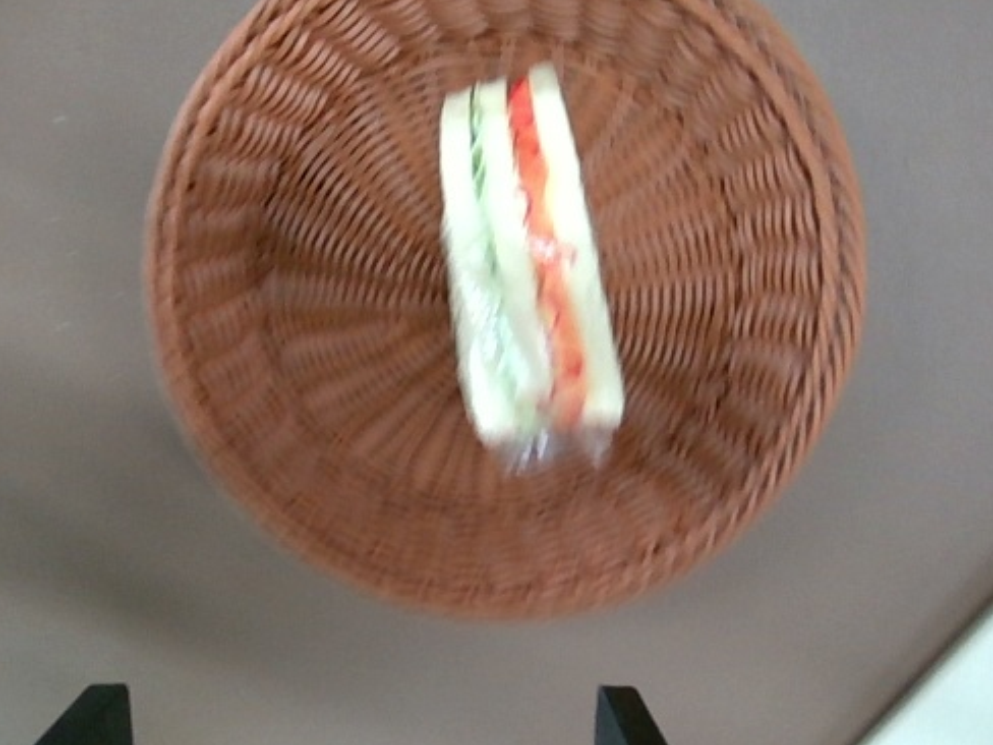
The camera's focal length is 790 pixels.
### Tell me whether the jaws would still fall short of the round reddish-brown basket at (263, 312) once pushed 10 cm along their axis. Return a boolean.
true

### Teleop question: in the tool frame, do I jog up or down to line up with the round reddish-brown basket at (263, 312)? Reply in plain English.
Shift up.

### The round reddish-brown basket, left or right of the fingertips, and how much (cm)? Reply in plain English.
6.6 cm to the left, approximately.

